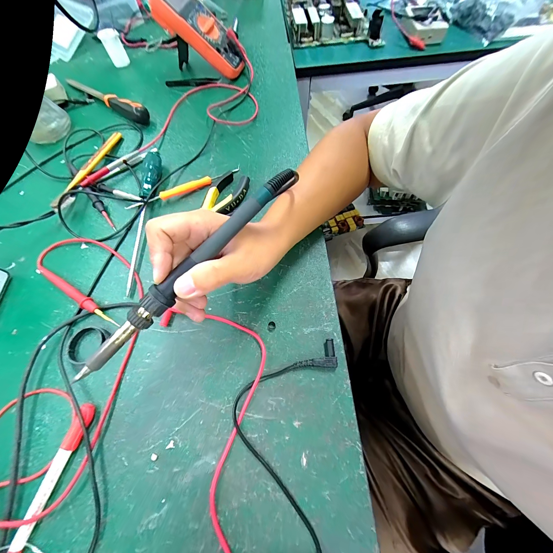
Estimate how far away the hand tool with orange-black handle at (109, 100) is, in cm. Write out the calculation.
Edges: (67, 79), (150, 120)
True size ≈ 17.6 cm
Apparent size = √((150 − 67)² + (120 − 79)²) = 93 px
Focal length ≈ 240 px
Distance from the camera = focal length × true size ÷ apparent size = 240 × 17.6 ÷ 93 = 45.4 cm
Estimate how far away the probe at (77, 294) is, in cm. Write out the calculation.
Edges: (37, 269), (119, 326)
True size ≈ 12.6 cm
Apparent size = √((119 − 37)² + (326 − 269)²) = 100 px
Distance from the camera = focal length × true size ÷ apparent size = 240 × 12.6 ÷ 100 = 30.2 cm
